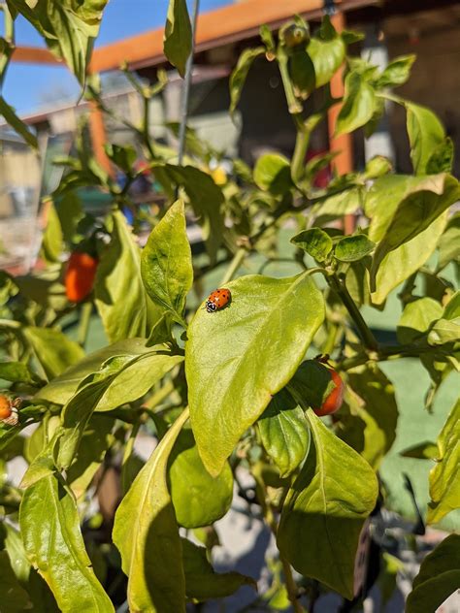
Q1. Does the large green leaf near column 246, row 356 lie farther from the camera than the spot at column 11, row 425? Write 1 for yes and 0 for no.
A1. 0

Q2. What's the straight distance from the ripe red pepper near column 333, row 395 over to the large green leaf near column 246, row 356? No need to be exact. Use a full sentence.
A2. distance from the ripe red pepper near column 333, row 395 to the large green leaf near column 246, row 356 is roughly 50 millimeters

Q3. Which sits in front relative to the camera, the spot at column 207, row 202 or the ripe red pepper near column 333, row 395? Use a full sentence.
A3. In the comparison between the spot at column 207, row 202 and the ripe red pepper near column 333, row 395, the closer to the camera is the ripe red pepper near column 333, row 395.

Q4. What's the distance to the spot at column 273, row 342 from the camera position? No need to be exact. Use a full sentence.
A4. Looking through the camera, the spot at column 273, row 342 is about 178 millimeters away.

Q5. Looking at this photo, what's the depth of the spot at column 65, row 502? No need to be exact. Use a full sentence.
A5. Seen from the camera, the spot at column 65, row 502 lies at a depth of 207 millimeters.

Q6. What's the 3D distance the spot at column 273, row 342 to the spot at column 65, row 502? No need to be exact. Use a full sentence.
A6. In the real scene, the spot at column 273, row 342 and the spot at column 65, row 502 are separated by 64 millimeters, point to point.

